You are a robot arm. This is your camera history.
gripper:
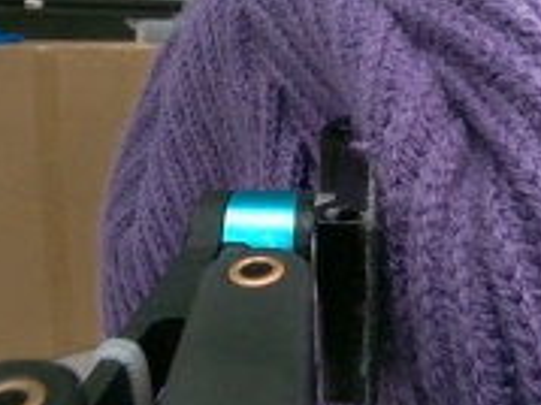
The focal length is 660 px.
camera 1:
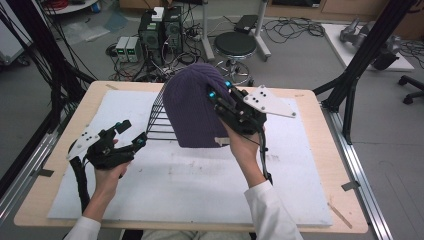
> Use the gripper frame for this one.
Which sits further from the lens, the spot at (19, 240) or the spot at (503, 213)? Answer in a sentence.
Measured from the camera, the farther of the spot at (503, 213) and the spot at (19, 240) is the spot at (19, 240).
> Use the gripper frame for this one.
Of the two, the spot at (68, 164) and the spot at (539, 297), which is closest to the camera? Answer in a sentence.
When the spot at (68, 164) and the spot at (539, 297) are compared by distance to the camera, the closer is the spot at (539, 297).
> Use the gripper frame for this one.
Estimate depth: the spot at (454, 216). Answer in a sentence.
The picture puts the spot at (454, 216) at a depth of 8.6 cm.
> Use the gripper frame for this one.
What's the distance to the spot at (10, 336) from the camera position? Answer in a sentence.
Relative to the camera, the spot at (10, 336) sits at a depth of 183.5 cm.
